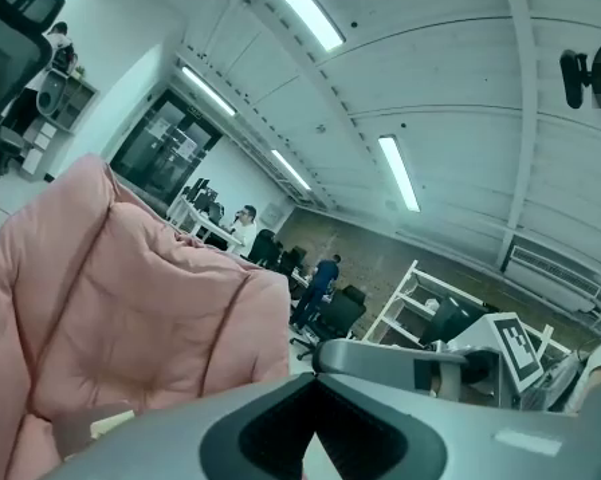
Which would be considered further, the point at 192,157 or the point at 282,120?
the point at 192,157

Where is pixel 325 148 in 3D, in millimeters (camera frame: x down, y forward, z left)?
(-1646, 3558, -421)

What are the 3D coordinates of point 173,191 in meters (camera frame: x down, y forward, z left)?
(-1.307, 4.754, 3.147)

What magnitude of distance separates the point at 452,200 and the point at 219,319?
316.9 centimetres

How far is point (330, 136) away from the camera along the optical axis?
3152 millimetres

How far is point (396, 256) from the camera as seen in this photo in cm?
373.4

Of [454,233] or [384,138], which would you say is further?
[454,233]

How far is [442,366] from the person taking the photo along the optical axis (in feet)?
0.37

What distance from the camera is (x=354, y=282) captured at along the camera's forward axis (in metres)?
3.94

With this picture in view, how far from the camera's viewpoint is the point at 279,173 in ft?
17.27

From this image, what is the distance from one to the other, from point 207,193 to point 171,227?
2837 mm

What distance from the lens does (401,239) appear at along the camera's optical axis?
3815mm

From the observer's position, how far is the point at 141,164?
4129mm

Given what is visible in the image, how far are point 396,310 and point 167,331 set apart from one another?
10.792ft

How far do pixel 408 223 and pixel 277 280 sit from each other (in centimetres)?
393.4

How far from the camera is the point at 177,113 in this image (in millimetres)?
4186

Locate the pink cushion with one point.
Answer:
[113,327]

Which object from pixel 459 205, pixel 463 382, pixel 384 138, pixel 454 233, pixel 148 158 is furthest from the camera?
pixel 148 158
